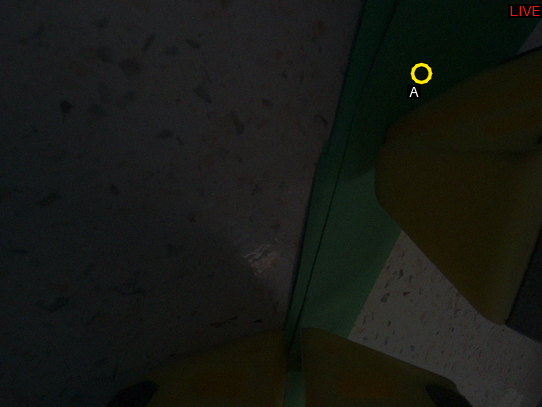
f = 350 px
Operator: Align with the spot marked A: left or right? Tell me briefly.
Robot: Right for the spot marked A.
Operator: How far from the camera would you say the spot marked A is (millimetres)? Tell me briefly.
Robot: Roughly 94 millimetres.
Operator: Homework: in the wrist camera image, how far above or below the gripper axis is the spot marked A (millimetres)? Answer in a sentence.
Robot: Offset is 64 millimetres up.
